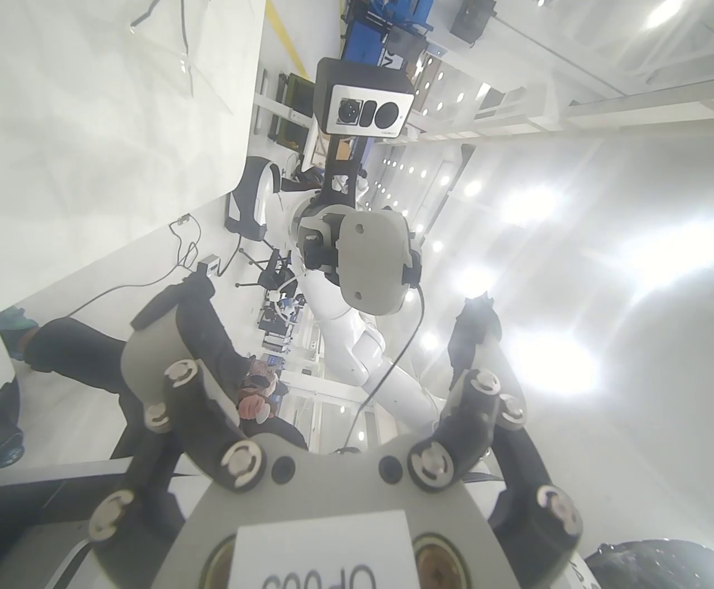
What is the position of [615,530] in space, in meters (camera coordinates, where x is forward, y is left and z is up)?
(2.898, -3.178, -2.773)

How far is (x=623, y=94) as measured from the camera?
4.030 meters

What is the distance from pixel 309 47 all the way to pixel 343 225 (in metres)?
3.971

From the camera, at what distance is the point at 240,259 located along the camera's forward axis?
2843mm

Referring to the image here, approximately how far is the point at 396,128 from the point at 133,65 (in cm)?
19.9

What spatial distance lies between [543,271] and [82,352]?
5.391 metres

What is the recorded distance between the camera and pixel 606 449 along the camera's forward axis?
3.117 m

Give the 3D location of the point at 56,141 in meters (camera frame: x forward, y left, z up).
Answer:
(0.149, 0.173, 0.090)

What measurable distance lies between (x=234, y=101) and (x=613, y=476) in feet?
16.435

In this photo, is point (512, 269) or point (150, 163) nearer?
point (150, 163)

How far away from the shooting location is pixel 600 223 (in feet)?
12.021

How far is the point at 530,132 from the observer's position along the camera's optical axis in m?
4.584

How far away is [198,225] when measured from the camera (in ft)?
5.678

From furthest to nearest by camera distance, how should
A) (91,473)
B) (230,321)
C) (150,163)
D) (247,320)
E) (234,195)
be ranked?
(247,320) → (230,321) → (234,195) → (91,473) → (150,163)

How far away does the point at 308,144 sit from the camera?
1647 millimetres

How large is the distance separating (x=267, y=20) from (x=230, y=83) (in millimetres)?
2226

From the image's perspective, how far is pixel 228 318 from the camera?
3.061m

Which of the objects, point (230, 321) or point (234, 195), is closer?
point (234, 195)

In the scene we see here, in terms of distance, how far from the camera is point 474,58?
4.282m

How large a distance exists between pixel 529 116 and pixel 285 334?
18.858 ft

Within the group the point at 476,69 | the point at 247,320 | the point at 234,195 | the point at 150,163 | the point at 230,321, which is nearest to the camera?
the point at 150,163

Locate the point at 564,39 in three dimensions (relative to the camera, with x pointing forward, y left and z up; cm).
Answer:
(394.9, -351.1, 401.9)
